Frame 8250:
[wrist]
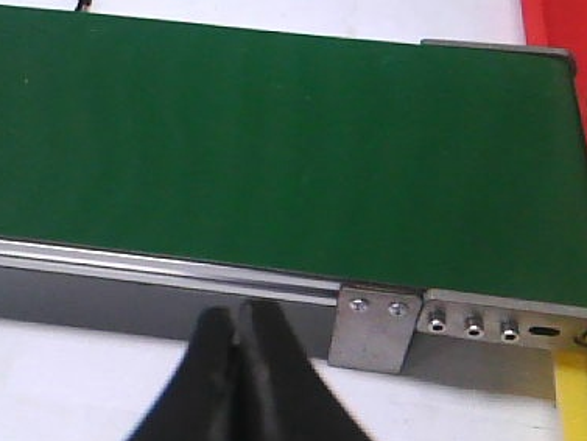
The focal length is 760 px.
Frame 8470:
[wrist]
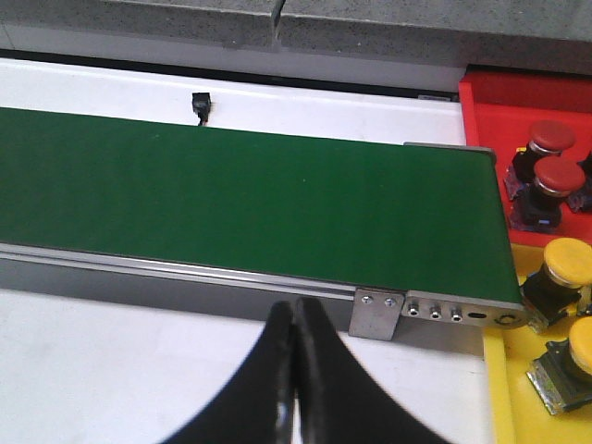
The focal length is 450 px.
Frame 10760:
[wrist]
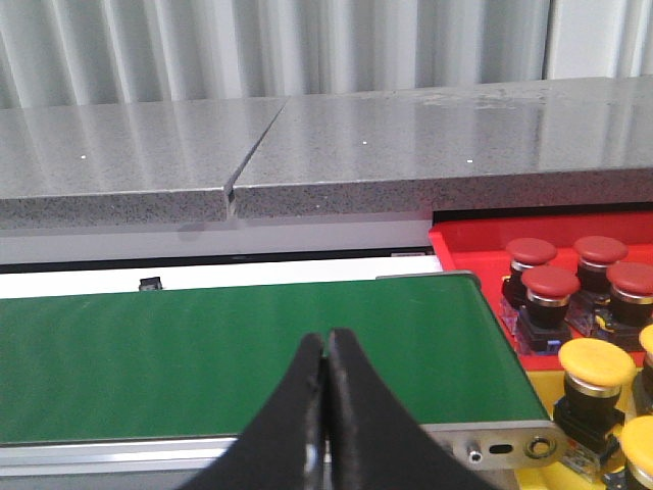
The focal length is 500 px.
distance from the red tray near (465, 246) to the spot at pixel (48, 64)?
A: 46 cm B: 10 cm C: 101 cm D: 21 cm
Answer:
C
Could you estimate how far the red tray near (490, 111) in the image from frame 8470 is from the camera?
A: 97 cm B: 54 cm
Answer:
B
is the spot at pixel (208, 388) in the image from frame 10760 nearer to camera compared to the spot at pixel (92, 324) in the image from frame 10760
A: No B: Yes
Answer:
B
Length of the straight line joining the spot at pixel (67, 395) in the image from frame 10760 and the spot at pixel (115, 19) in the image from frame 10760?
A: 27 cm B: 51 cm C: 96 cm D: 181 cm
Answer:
C
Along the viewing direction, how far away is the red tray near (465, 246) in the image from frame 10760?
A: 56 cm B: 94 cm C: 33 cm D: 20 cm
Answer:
A
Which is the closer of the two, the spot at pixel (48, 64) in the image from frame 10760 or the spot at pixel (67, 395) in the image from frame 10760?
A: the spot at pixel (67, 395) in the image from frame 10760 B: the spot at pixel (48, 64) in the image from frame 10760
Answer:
A
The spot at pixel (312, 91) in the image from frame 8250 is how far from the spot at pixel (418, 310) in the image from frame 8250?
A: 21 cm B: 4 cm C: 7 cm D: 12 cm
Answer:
D
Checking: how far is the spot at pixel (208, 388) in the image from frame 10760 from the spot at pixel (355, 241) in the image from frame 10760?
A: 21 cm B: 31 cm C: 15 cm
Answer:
B
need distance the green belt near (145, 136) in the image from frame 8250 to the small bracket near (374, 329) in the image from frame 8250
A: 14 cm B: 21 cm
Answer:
A
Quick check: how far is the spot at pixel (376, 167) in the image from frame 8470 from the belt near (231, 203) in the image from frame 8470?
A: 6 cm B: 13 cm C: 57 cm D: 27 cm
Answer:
B
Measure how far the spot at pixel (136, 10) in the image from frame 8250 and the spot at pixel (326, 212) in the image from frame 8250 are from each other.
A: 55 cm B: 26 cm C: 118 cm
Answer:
B
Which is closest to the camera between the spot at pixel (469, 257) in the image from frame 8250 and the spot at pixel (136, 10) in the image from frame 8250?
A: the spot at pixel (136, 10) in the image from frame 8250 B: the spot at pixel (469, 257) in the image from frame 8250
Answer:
B
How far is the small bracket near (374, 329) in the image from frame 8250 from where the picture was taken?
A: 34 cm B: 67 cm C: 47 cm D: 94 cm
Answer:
A
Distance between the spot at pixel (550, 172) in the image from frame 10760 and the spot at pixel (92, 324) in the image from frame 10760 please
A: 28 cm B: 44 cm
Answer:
B
